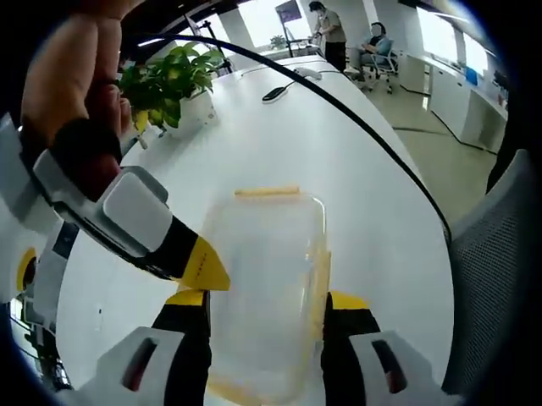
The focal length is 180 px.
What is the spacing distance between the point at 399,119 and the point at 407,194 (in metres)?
2.211

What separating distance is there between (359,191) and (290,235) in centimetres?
11.2

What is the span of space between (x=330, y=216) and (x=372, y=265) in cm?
8.0

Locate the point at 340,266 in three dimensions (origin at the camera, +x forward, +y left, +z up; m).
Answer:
(0.176, -0.077, -0.062)

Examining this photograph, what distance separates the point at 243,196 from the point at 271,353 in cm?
22.0

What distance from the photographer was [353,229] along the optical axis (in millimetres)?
195

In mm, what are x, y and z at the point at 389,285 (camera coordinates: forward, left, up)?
(145, -126, -80)

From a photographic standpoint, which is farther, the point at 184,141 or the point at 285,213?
the point at 184,141

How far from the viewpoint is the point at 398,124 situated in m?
1.490

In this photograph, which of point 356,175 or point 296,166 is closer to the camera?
point 356,175

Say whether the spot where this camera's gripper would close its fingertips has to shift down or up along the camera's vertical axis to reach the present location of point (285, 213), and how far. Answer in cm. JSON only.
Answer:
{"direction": "up", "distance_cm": 4.4}

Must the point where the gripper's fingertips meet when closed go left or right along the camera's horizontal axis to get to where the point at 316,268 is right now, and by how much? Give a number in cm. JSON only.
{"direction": "right", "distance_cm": 5.4}

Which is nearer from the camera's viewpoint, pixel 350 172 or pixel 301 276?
pixel 301 276

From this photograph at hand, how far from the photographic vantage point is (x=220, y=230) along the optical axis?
0.251 metres

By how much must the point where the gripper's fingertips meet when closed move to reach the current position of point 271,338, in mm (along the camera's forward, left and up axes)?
(26, -5, -83)

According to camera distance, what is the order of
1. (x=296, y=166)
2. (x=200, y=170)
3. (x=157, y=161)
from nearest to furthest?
1. (x=296, y=166)
2. (x=200, y=170)
3. (x=157, y=161)

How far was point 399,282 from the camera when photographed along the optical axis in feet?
0.468

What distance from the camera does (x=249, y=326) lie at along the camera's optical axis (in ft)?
0.536

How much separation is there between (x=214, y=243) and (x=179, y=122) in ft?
1.403

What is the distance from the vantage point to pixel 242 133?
0.406 metres

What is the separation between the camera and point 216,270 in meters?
0.093

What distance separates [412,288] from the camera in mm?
132

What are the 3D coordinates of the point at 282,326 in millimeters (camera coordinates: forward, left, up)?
(155, -14, -121)

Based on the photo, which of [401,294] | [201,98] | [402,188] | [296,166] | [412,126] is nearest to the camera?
[401,294]

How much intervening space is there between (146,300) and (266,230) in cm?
22.7

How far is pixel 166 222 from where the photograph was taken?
6.5cm

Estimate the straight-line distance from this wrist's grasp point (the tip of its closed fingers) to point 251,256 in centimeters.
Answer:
9.2
